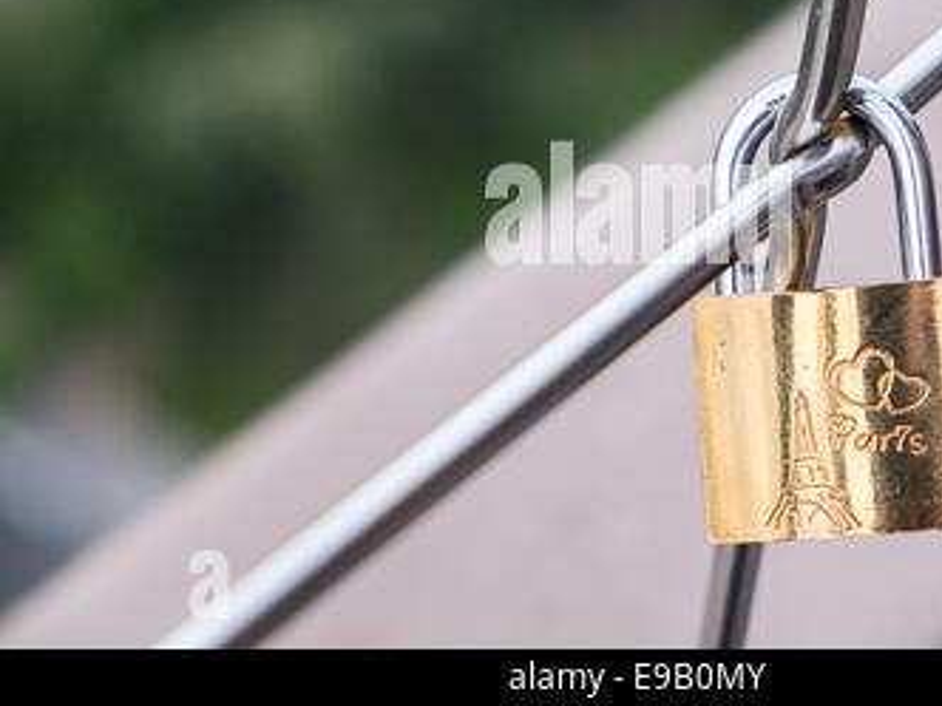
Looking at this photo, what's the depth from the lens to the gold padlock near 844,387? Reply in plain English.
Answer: Roughly 0.352 m from the viewpoint.
